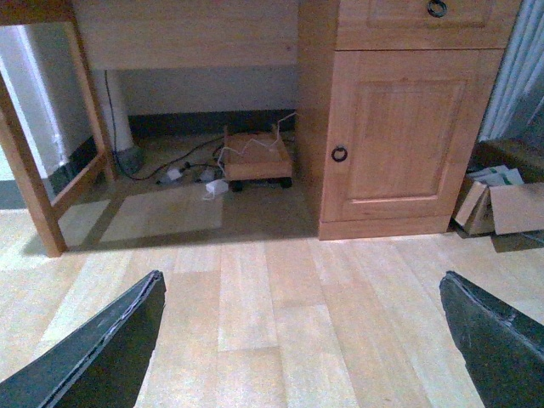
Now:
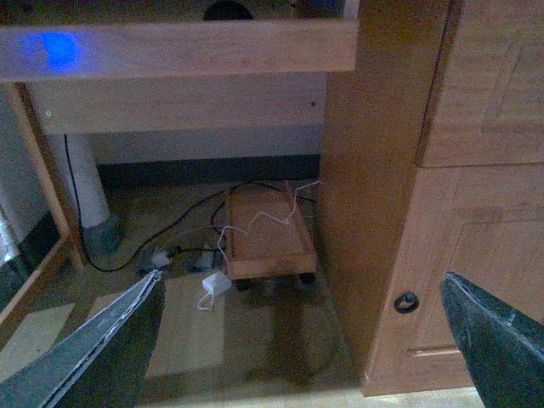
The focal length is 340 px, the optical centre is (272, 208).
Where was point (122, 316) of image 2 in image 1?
on the gripper
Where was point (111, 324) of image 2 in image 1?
on the gripper
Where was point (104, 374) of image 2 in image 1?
on the gripper
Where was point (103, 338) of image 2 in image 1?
on the gripper
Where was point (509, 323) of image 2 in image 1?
on the gripper
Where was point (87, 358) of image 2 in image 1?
on the gripper
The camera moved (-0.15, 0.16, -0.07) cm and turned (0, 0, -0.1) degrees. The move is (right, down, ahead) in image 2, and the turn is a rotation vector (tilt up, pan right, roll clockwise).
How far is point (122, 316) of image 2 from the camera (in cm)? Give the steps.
Match in image 1: it moves with the camera, so can't triangulate
Depth ≈ 7.8 cm
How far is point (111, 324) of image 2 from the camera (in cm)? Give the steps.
Match in image 1: it moves with the camera, so can't triangulate
Depth ≈ 7.5 cm
